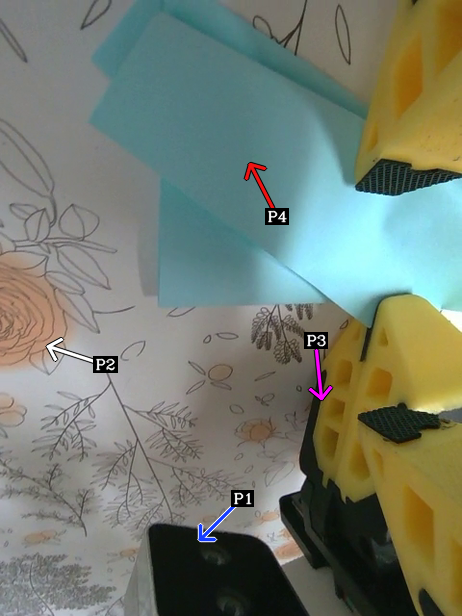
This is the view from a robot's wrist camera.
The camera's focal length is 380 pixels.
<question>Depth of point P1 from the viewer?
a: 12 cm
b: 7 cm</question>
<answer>a: 12 cm</answer>
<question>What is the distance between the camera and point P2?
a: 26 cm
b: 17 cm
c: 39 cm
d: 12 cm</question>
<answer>d: 12 cm</answer>
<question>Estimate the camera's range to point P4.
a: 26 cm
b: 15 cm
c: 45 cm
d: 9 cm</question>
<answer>d: 9 cm</answer>
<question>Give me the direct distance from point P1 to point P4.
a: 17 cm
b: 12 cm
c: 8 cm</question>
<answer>b: 12 cm</answer>
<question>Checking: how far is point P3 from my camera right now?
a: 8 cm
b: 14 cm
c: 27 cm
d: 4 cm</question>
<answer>b: 14 cm</answer>
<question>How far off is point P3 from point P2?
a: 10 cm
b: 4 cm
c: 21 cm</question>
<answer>a: 10 cm</answer>
